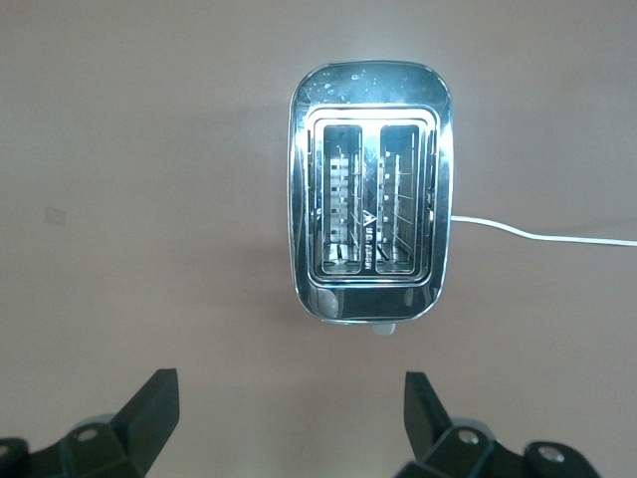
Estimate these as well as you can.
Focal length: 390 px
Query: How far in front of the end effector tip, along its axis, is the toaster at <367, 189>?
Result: 21.4 cm
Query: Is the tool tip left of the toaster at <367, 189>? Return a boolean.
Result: true
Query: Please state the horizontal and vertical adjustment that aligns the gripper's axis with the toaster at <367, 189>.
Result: right by 5.7 cm; up by 8.4 cm
